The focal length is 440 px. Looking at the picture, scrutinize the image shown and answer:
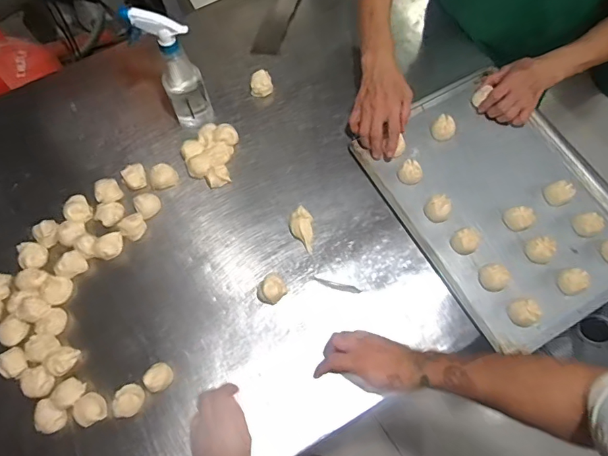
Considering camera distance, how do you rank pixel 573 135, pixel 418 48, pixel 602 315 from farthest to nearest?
pixel 573 135 → pixel 602 315 → pixel 418 48

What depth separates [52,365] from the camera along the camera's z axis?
672 mm

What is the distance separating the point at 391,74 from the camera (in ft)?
2.44

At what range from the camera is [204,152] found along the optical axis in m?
0.79

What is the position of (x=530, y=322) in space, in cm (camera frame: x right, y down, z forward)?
(34.7, 14.5, 67.1)

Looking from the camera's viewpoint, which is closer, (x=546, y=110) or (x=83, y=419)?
(x=83, y=419)

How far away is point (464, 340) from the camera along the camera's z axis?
69.4 cm

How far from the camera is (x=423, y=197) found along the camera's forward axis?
763 millimetres

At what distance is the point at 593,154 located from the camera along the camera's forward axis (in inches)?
74.10

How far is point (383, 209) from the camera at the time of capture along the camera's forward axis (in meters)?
0.78

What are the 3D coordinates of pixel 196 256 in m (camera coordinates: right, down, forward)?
(-0.184, 0.049, 0.752)

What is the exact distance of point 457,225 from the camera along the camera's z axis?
741 mm

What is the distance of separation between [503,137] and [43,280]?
0.84 m

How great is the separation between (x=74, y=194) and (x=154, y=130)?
183mm

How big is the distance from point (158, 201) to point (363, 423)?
3.318 ft

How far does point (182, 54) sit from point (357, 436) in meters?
1.20

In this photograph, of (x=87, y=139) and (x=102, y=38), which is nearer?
(x=87, y=139)

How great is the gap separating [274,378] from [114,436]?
250 mm

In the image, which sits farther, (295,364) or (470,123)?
(470,123)

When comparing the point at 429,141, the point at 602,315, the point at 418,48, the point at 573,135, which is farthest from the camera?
the point at 573,135

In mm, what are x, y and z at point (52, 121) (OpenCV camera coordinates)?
(-489, -208, 851)

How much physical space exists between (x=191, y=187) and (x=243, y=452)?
44.6 cm

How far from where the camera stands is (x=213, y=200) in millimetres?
786
